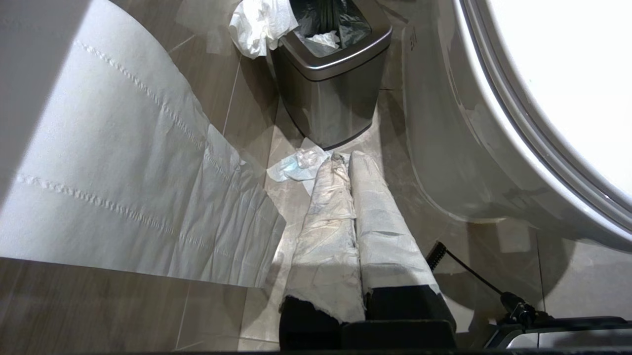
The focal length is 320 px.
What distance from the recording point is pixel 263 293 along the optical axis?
27.43 inches

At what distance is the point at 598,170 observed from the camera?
0.914 feet

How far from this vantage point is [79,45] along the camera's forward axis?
0.117 m

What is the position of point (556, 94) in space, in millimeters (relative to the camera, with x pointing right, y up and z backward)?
(224, 84, -298)

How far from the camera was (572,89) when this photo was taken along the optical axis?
0.985ft

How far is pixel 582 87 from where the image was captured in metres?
0.302

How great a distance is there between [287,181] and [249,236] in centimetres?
46.3

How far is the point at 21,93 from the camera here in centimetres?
10.6

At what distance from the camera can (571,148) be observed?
28.5 cm

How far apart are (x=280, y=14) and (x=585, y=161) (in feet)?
1.703

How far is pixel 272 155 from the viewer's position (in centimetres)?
83.5

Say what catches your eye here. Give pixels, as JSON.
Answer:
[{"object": "square steel waste bin", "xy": [330, 84]}]

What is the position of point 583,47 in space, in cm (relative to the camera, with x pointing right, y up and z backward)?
(26.3, 13.6, -31.4)

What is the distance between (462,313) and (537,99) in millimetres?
539

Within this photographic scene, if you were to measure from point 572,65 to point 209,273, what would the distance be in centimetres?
38.7
